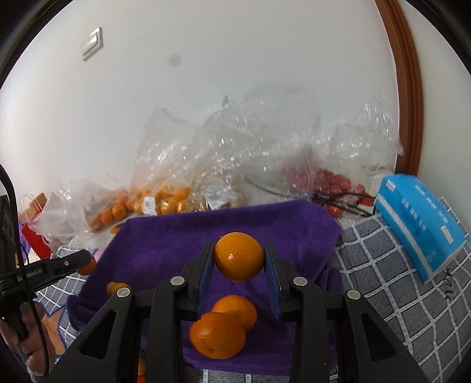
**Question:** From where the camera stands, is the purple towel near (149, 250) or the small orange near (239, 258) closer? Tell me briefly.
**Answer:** Looks like the small orange.

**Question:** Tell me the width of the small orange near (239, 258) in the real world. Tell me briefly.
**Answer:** About 30 mm across.

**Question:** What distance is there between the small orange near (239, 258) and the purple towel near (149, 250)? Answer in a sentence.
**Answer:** I get 233 mm.

